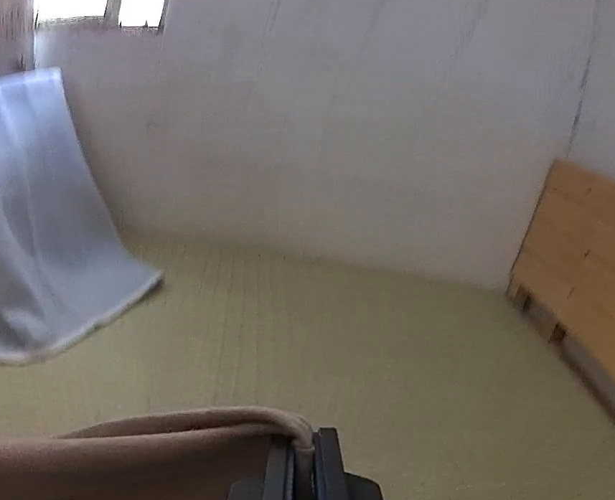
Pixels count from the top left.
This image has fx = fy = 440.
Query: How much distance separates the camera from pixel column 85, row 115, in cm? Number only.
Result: 99.9
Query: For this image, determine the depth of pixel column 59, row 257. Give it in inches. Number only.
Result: 31.4
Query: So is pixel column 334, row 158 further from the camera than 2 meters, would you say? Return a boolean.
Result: False
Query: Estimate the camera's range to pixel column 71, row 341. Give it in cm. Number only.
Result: 66.9
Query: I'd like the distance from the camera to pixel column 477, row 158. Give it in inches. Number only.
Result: 44.9
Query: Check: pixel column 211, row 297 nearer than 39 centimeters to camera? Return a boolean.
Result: False
